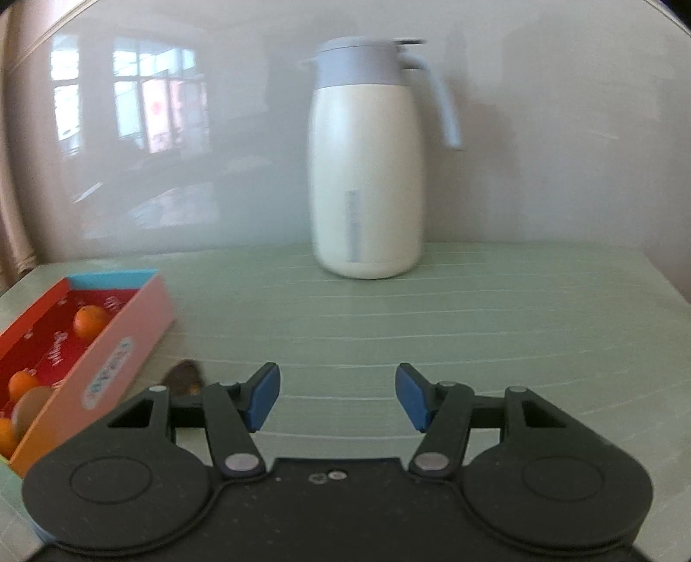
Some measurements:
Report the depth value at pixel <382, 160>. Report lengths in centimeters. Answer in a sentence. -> Relative to the camera, pixel <382, 160> sits at a depth of 29.6 centimetres.
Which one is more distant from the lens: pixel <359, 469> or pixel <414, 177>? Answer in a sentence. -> Comparing pixel <359, 469> with pixel <414, 177>, the object at greater depth is pixel <414, 177>.
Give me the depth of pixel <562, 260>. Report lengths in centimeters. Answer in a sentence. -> Pixel <562, 260> is at a depth of 37.8 centimetres.
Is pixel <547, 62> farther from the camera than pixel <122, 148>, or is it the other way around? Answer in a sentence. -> Of pixel <547, 62> and pixel <122, 148>, the one with the larger depth is pixel <122, 148>.
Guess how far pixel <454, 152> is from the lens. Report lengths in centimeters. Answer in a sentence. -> From the lens, pixel <454, 152> is about 39.0 centimetres away.
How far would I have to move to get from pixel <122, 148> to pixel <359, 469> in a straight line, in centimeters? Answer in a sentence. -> A straight line from pixel <122, 148> to pixel <359, 469> would be 59.5 centimetres long.
